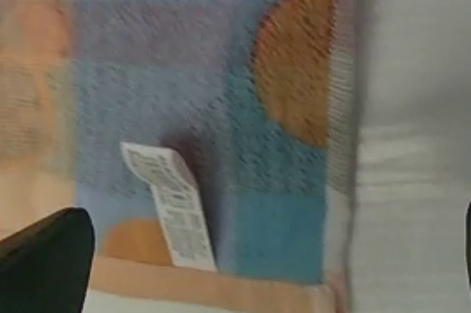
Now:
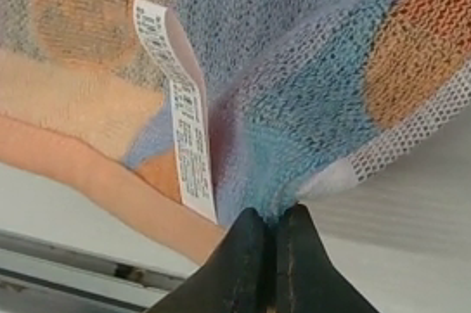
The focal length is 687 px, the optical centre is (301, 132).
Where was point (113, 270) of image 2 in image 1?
out of view
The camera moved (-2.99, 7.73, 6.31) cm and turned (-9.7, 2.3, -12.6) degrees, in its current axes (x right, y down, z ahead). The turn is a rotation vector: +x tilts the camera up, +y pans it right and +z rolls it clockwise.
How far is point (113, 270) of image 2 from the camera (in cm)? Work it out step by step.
Same point in image 1: out of view, so can't triangulate
Depth ≈ 23.8 cm
